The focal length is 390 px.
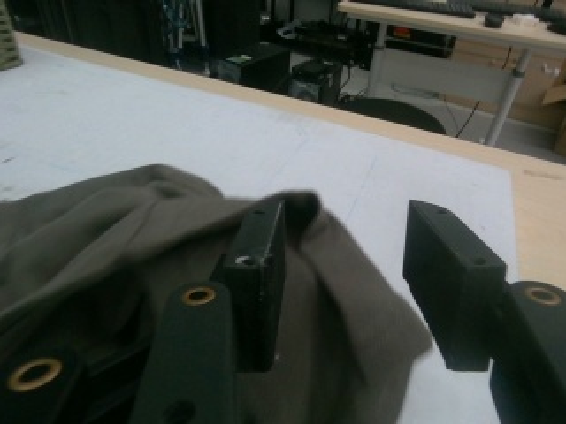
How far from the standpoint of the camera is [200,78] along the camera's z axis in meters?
0.533

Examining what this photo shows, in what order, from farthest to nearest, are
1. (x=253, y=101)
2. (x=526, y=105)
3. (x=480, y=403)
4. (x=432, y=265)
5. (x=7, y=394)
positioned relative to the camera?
(x=526, y=105) → (x=253, y=101) → (x=480, y=403) → (x=432, y=265) → (x=7, y=394)

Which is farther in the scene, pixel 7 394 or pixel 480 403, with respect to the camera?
pixel 480 403

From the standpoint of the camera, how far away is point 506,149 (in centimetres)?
183.7

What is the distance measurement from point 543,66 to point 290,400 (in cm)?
225.8

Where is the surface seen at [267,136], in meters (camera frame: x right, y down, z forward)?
(-0.014, -0.075, 0.387)

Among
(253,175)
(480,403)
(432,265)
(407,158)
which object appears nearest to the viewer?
(432,265)

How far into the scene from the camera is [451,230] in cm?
8.1

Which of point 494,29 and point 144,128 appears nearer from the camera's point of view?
point 144,128

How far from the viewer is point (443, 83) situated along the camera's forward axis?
160.0 cm

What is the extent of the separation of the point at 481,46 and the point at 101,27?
1961 millimetres

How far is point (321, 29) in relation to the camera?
2.876 metres

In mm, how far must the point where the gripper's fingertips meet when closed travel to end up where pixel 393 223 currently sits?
188

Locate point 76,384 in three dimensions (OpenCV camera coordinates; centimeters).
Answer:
(-2.8, 2.3, 5.4)

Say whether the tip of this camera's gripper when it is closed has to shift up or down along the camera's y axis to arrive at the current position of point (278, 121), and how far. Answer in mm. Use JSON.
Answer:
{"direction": "up", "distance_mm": 104}

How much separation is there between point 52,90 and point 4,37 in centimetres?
10.2

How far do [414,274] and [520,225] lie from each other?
11.42 inches

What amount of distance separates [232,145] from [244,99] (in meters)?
0.137

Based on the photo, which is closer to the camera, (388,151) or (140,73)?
(388,151)

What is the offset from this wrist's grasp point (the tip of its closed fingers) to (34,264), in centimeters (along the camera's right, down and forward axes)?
(-14.7, 2.1, 9.9)

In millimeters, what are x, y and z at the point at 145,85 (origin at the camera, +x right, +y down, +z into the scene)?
(-163, -152, 471)

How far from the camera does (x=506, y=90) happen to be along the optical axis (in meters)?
1.484

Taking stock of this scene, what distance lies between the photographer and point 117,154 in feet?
1.127

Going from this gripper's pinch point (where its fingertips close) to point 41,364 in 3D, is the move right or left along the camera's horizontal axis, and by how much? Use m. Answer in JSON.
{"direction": "left", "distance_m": 0.051}

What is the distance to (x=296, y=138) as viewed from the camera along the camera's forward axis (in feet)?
1.266

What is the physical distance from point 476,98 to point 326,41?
4.664 ft

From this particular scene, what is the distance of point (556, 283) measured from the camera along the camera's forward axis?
0.266m
